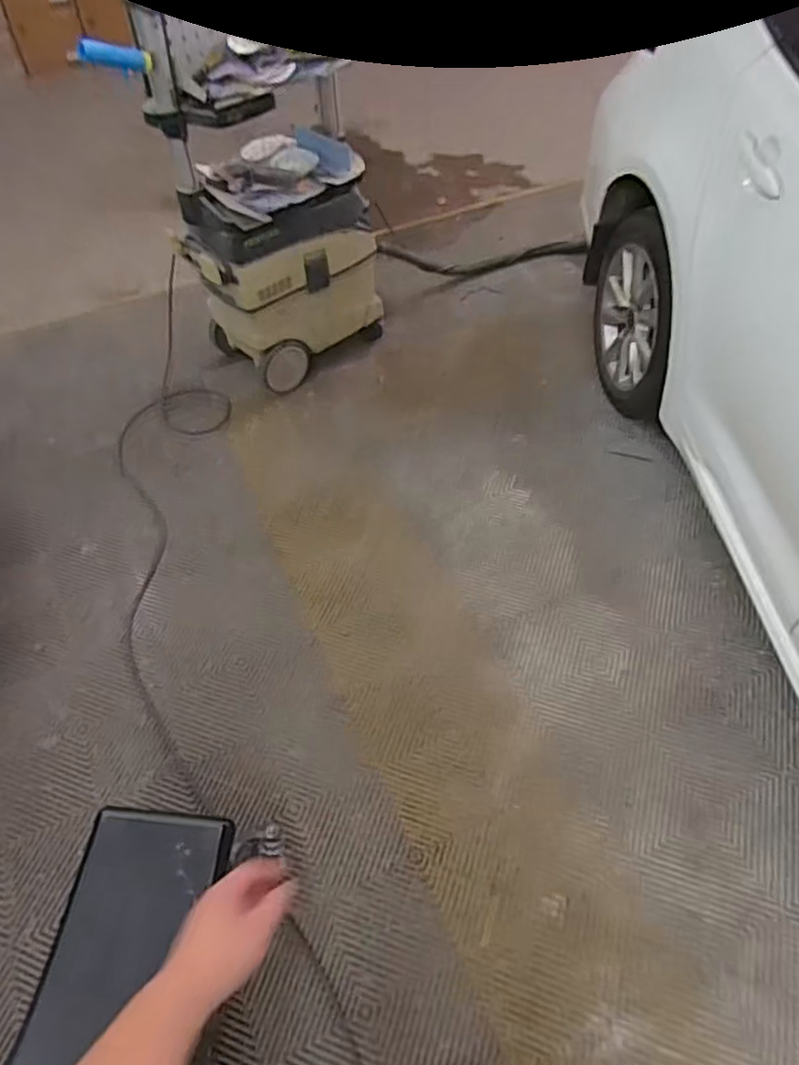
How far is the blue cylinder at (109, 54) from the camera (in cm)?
139.5
